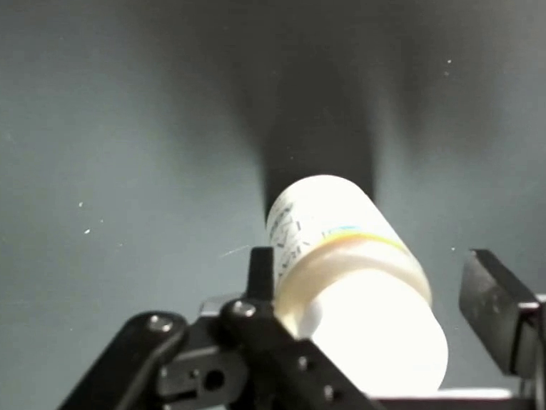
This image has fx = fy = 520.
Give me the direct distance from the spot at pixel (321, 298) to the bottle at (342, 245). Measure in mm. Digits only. 20
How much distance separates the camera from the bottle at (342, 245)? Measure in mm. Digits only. 158
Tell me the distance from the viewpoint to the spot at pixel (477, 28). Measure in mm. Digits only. 218
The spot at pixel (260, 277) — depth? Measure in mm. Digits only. 139
